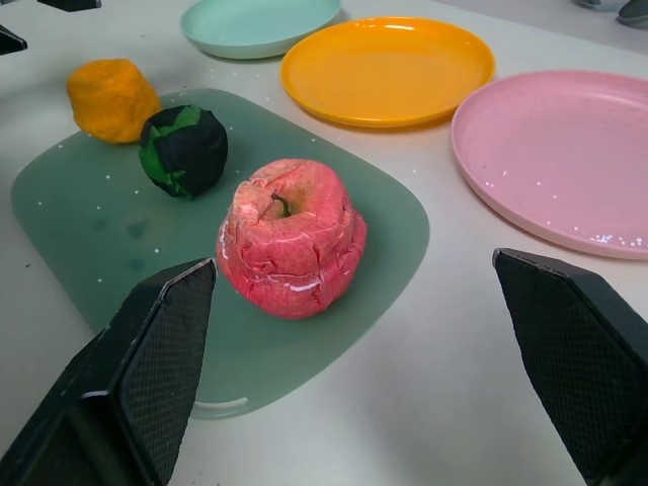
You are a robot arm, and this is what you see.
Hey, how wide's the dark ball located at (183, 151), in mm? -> Approximately 57 millimeters.
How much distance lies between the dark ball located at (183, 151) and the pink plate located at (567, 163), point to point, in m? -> Approximately 0.265 meters.
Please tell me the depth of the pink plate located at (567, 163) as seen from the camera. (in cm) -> Approximately 28.3 centimeters.
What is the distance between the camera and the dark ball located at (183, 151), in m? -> Approximately 0.256 meters.
